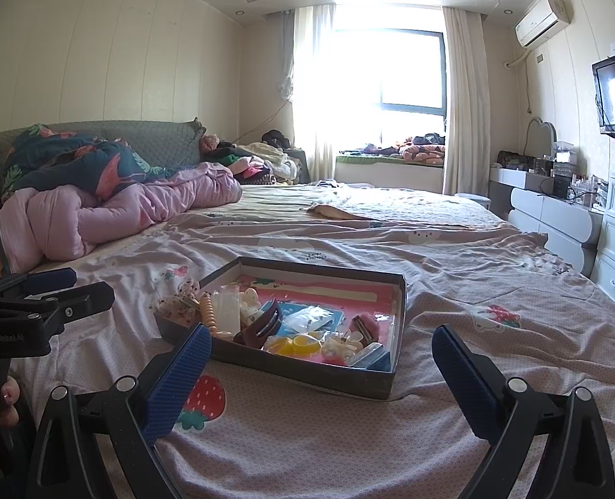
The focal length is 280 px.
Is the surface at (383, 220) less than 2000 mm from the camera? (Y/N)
Y

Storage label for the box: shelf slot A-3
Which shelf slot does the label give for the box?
The label gives shelf slot A-3.

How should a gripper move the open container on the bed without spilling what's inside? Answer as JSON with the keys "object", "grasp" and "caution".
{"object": "shallow open box", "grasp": "hold it by its side walls, ideally from two opposite sides", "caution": "keep it level and move slowly so the loose items stay inside"}

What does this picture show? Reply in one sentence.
A bedroom seen from low over a bed, with a shallow open box of small items on the patterned sheet, black gripper jaws in the foreground and a bright curtained window behind.

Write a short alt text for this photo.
A shallow box of small odds and ends rests on a rumpled bed in a sunlit bedroom.

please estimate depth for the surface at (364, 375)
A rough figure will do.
It's 226 mm away.

